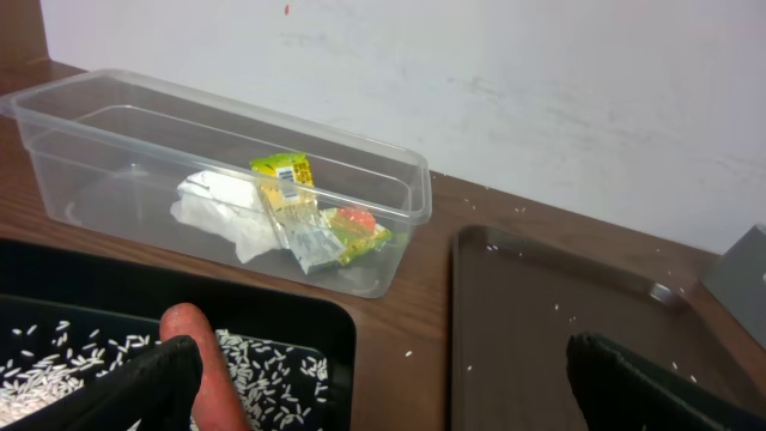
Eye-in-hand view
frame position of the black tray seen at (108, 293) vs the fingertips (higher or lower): higher
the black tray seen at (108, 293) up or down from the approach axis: down
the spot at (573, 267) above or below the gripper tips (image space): above
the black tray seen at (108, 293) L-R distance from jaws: left: 184 mm
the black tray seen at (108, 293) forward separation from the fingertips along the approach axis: 136 mm
